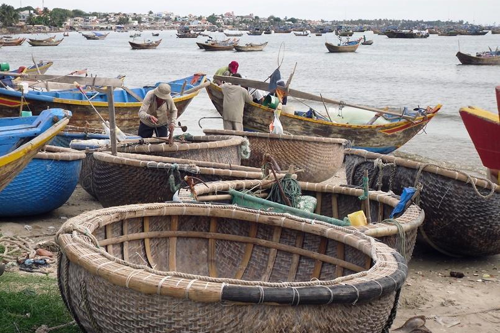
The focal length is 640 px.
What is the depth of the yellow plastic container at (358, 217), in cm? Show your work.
Edge pixels: (349, 222), (366, 216)
True size ~ 13.8 cm
Size in the image = sqrt((366 - 349)**2 + (222 - 216)**2) = 18 px
Depth = focal length * true size / size in the image = 640 * 13.8 / 18 = 490.7 cm
